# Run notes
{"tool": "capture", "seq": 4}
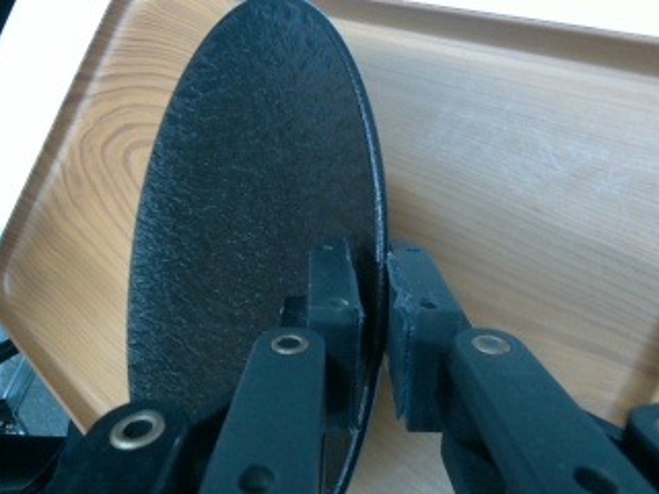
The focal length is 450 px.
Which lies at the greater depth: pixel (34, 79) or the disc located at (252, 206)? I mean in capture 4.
pixel (34, 79)

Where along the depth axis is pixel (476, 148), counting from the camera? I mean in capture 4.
180 mm

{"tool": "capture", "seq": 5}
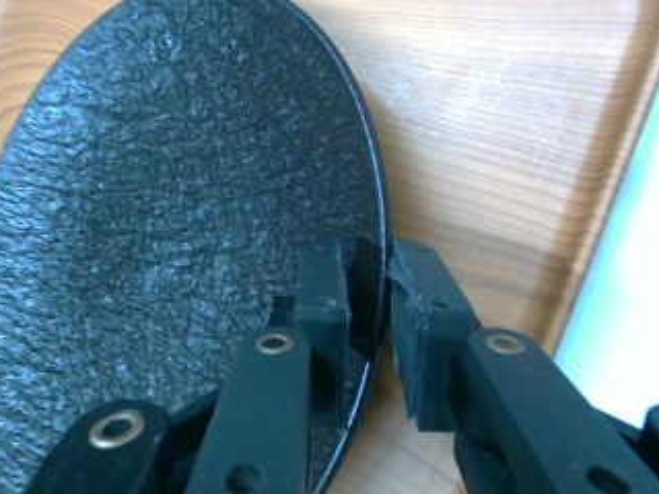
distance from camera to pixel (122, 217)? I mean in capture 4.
282 mm

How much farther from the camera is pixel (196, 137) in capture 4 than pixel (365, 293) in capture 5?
97 mm

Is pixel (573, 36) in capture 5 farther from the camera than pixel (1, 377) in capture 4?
no

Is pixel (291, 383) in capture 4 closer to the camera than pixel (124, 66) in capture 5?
yes

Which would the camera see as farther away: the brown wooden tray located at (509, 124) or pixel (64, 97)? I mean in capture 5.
pixel (64, 97)

